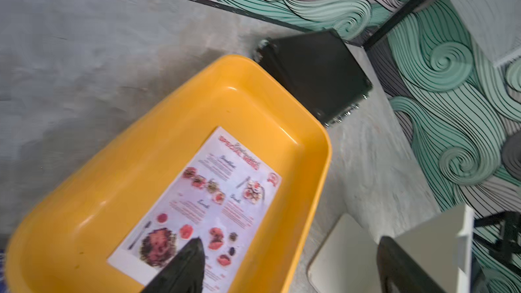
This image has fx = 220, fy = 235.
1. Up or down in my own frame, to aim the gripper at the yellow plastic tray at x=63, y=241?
Move down.
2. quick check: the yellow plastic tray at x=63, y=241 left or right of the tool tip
Hmm, left.
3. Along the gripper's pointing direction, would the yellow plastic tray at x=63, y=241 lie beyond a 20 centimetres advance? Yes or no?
No.
